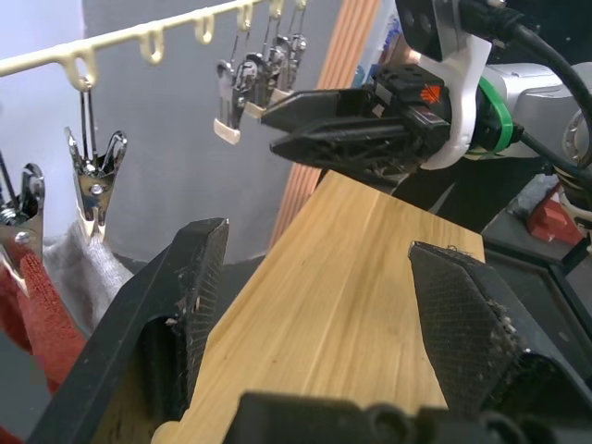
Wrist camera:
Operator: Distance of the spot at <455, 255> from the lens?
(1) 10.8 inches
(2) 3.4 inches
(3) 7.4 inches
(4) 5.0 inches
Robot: 2
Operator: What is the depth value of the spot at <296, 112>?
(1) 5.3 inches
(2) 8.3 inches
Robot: 2
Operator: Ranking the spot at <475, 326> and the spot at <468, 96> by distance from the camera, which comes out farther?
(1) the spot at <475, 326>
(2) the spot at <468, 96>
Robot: 2
